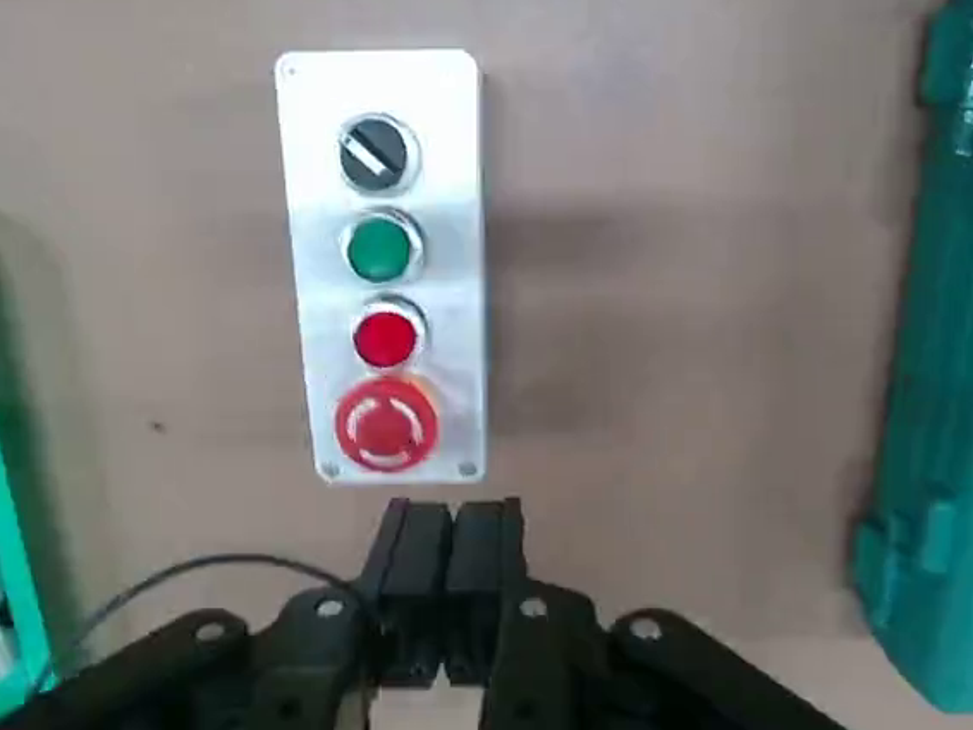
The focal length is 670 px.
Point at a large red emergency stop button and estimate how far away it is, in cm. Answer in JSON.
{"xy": [385, 423], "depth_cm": 24.8}
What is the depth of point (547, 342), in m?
0.329
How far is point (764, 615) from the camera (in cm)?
37.6
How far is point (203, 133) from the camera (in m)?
0.302
